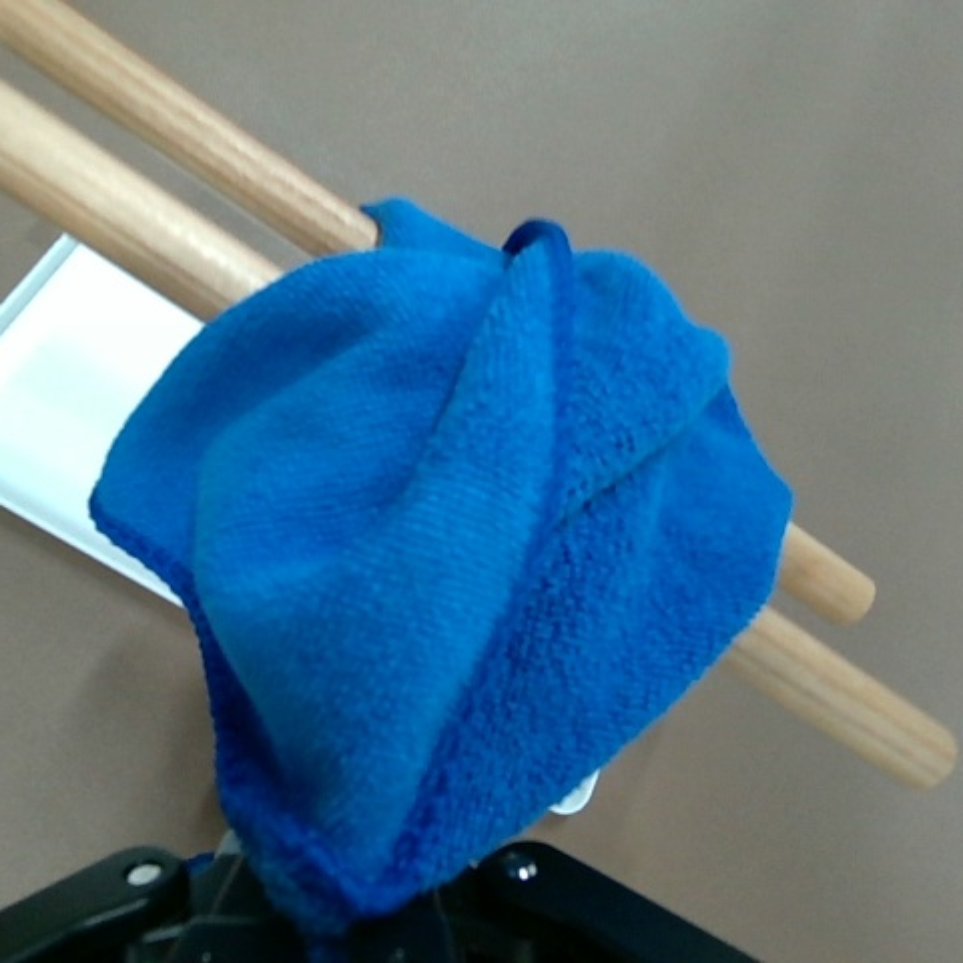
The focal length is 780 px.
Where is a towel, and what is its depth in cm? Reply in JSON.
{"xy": [458, 582], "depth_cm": 10.4}
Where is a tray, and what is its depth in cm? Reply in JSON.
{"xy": [17, 414], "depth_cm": 23.9}
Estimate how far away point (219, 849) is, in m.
0.212
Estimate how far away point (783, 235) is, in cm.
36.3
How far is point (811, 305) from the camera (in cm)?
35.6
